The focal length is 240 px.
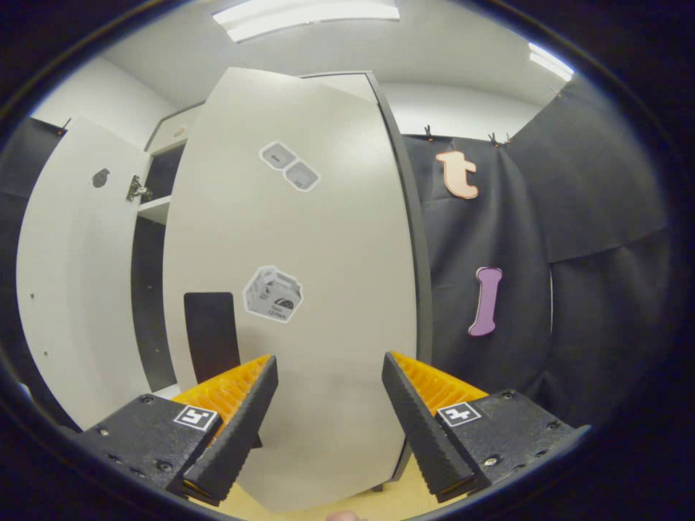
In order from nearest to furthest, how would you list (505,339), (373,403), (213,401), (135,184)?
1. (213,401)
2. (373,403)
3. (135,184)
4. (505,339)

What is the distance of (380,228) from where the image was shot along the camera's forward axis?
0.887 feet

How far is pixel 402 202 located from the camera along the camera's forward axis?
286 mm

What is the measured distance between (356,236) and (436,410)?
21.3 centimetres

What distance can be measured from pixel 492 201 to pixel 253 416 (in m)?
1.13

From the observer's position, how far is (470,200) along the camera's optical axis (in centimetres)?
89.0

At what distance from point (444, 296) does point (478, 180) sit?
63.1 cm

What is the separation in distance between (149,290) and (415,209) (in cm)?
52.3

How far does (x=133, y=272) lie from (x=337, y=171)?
1.409 ft

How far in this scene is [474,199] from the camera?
2.915ft

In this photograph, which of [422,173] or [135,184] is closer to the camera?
[135,184]

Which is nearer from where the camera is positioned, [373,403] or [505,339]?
[373,403]

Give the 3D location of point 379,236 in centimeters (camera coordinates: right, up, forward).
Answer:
(3.8, 3.1, 26.8)

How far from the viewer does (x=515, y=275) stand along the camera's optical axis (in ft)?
2.60

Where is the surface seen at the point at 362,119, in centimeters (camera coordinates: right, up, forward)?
(3.0, 24.9, 29.8)

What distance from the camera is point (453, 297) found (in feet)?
2.72

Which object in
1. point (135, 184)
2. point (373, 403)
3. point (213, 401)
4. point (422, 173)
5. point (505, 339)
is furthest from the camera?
point (422, 173)

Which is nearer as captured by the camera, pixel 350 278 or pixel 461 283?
pixel 350 278

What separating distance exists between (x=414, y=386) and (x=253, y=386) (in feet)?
0.29

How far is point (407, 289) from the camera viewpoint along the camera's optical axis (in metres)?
0.27

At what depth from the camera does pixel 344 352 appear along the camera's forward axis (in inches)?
9.29

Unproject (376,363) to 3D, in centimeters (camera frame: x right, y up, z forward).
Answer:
(3.6, -13.5, 24.3)

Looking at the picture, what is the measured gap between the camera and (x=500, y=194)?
866mm
